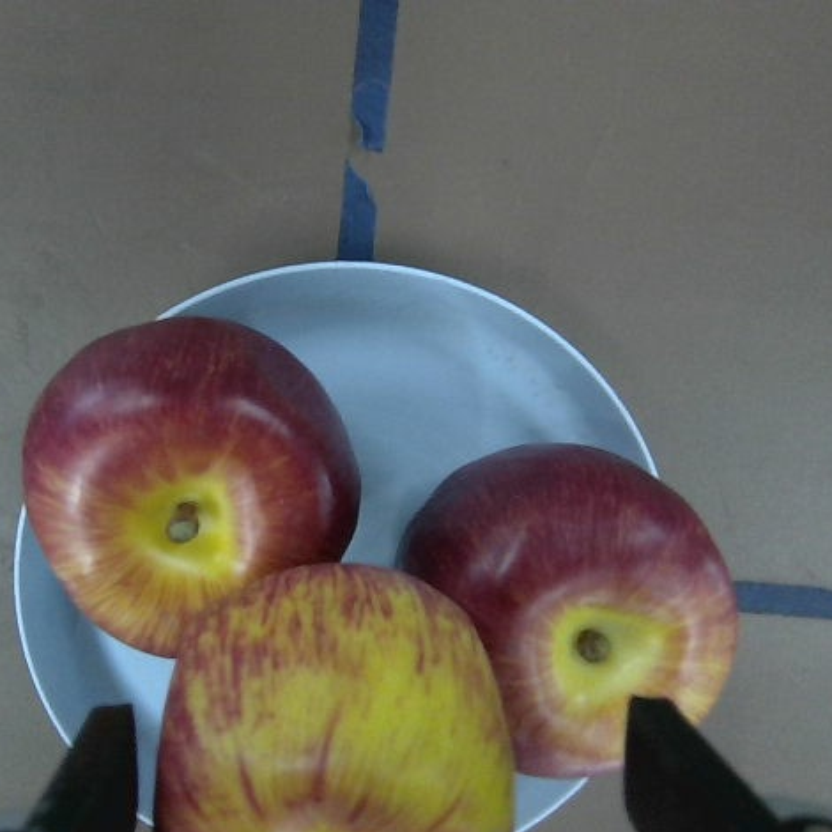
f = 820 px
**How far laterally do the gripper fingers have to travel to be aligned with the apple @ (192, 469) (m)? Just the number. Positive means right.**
-0.037

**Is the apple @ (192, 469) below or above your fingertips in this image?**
above

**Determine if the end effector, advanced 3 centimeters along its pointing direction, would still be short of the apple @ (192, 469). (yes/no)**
no

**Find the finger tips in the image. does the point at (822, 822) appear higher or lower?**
lower

